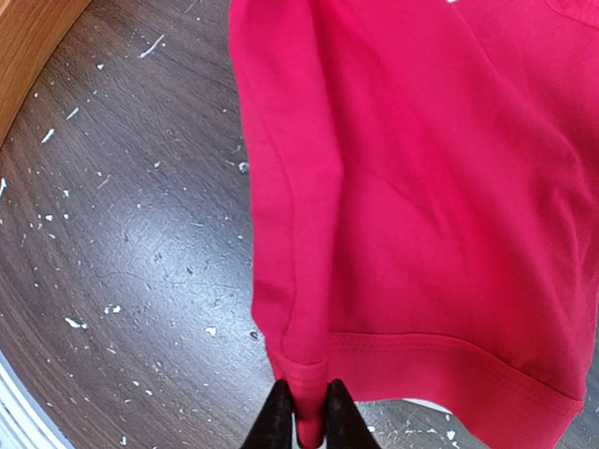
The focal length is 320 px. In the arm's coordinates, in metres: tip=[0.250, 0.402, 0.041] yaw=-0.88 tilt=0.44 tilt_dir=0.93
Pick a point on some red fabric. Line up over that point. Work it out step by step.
Red fabric: at (423, 131)
Where the gripper would land: (308, 393)
Error right in the picture ≈ 0.042 m
Error up in the picture ≈ 0.089 m
Picture right, in the arm's axes = (cos(yaw), sin(yaw)) = (cos(-0.88), sin(-0.88)) = (0.637, -0.771)
Picture up, in the arm's axes = (-sin(yaw), cos(yaw)) = (0.771, 0.637)
Move = error right × picture right + error up × picture up = 0.042 × (0.637, -0.771) + 0.089 × (0.771, 0.637) = (0.095, 0.024) m
Target = tip + move = (0.250, 0.402) + (0.095, 0.024) = (0.345, 0.426) m
Length of the move = √(0.095² + 0.024²) = 0.098 m
Lined up before the move (within 0.02 m)? 0.098 ≥ 0.02, so no
